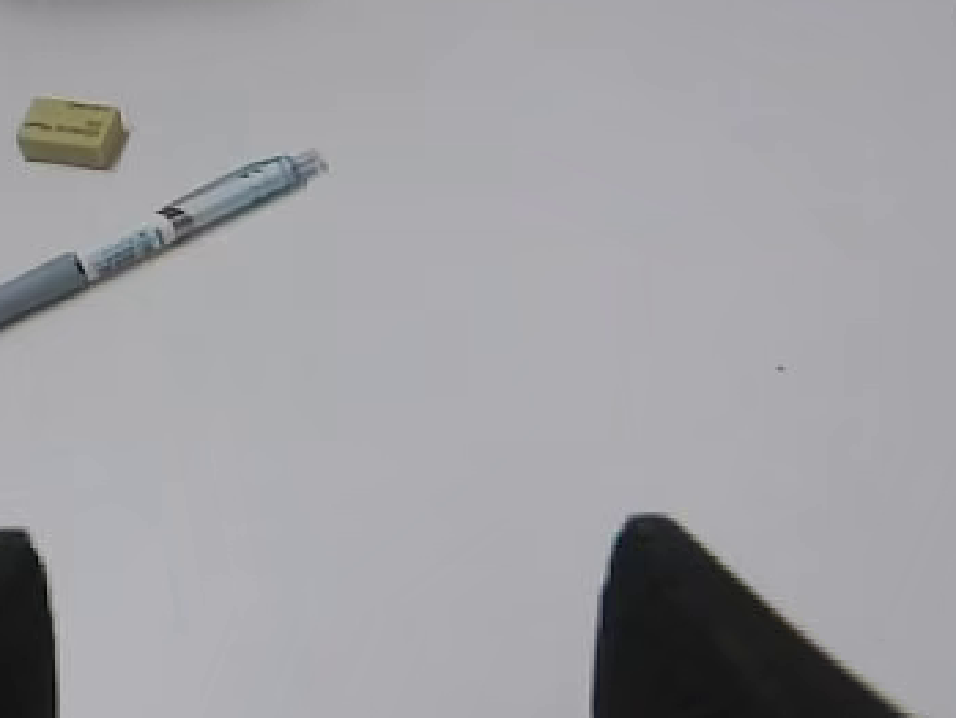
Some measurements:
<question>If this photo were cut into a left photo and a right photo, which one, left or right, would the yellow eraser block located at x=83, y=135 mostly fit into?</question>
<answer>left</answer>
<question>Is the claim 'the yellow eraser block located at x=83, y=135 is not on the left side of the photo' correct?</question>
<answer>no</answer>
